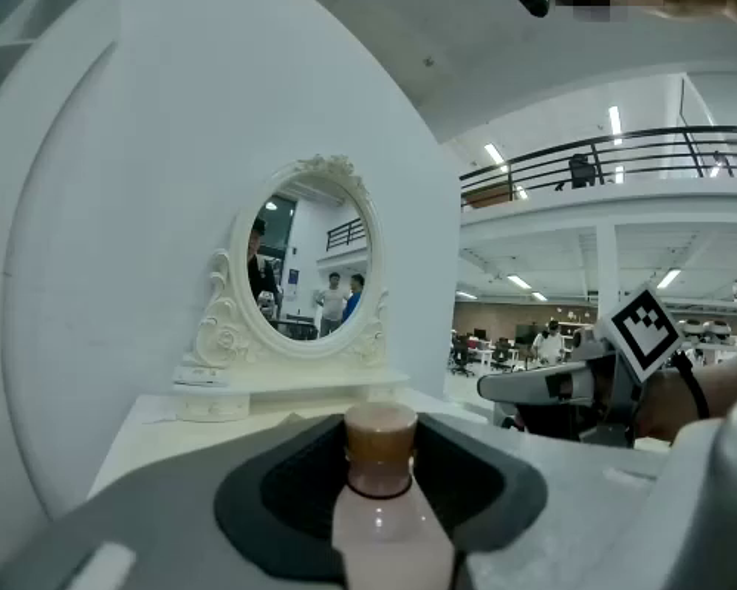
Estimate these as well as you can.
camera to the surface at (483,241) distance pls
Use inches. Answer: 120.8 inches
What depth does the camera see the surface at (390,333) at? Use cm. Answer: 92.5 centimeters
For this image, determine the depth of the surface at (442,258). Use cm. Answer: 118.9 centimeters
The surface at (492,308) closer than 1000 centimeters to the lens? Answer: yes
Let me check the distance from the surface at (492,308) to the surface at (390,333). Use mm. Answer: 5896 millimeters
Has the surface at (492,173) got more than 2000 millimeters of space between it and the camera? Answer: yes
